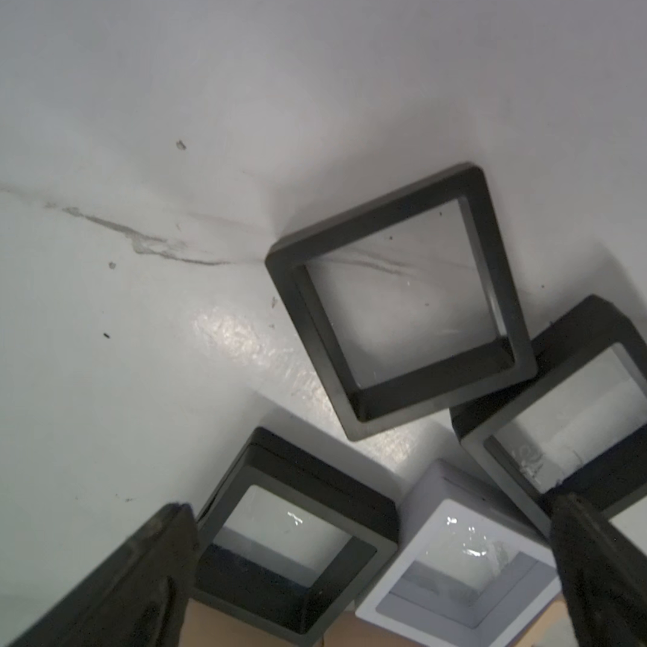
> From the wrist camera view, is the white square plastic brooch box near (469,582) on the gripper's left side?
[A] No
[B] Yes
[A]
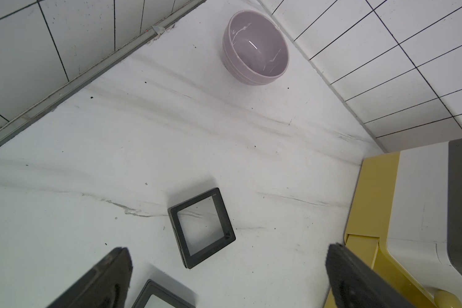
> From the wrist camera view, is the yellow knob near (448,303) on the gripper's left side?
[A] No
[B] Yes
[A]
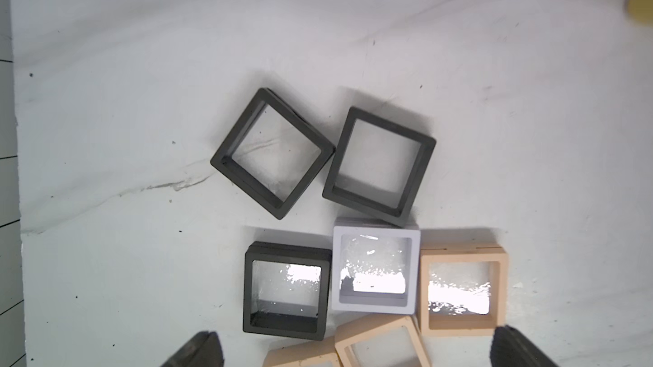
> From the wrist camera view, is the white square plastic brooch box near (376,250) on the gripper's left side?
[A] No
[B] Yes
[A]
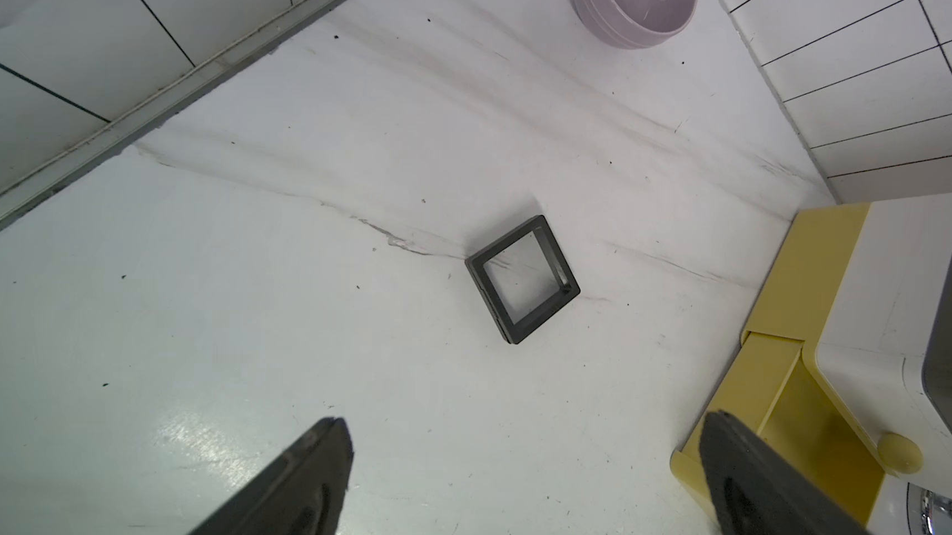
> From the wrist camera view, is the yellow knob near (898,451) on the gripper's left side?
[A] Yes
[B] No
[B]
